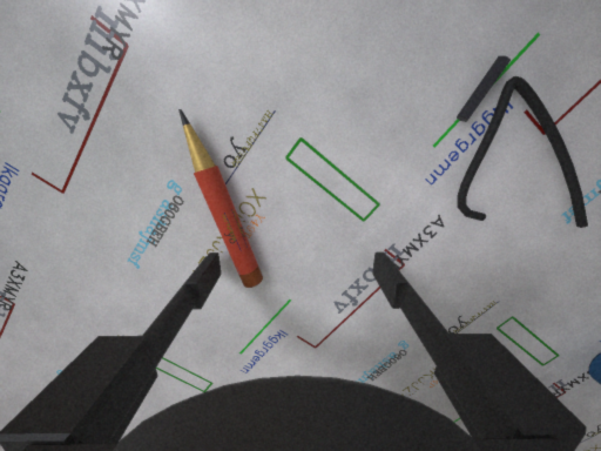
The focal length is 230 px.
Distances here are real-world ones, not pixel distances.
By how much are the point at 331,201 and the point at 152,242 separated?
12.5 centimetres

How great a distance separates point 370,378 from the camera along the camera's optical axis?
202 millimetres

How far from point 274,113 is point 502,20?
12.4 centimetres

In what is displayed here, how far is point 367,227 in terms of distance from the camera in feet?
0.51

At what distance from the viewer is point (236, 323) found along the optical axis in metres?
0.18

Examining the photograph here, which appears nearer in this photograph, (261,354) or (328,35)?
(328,35)

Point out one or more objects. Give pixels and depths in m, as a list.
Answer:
- marker (222,208): 0.136 m

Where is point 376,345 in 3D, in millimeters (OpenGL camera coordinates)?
(62, -99, -189)

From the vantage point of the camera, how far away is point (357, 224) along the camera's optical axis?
153mm

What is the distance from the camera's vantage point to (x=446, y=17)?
0.12 m

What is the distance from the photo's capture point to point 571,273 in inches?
6.49

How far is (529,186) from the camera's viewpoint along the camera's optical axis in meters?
0.14

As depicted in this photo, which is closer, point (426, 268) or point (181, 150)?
point (181, 150)

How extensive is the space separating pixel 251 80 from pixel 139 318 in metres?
0.19

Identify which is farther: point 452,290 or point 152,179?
point 452,290

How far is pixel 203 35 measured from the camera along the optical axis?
119mm

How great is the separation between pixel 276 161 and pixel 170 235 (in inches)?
3.47

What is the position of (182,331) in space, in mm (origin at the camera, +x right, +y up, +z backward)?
(-95, -85, -185)
